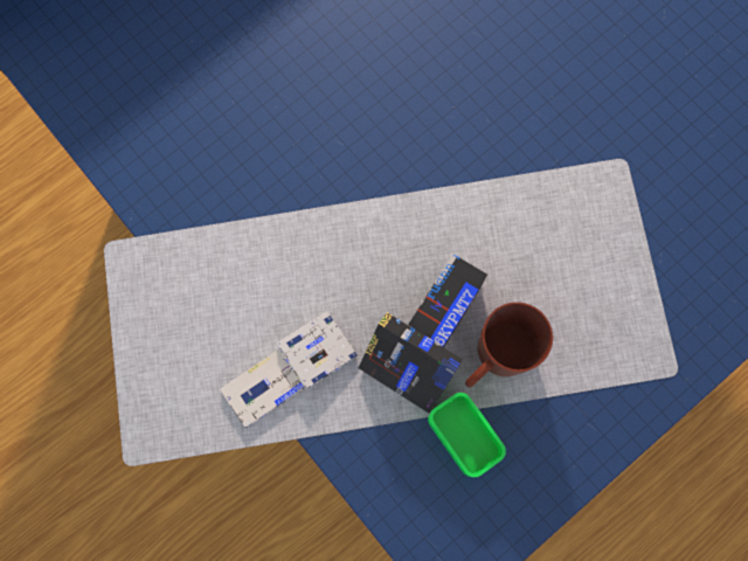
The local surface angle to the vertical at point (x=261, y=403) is 90°.
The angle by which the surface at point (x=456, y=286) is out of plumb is 90°.
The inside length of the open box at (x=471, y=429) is 8 centimetres.
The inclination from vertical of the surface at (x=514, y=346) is 90°.
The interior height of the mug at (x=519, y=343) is 10 centimetres.
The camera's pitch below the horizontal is 77°.
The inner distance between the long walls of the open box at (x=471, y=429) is 5 centimetres.
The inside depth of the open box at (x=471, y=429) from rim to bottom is 3 centimetres.
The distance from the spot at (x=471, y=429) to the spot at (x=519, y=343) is 12 centimetres.
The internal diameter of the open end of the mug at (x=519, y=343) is 7 centimetres.
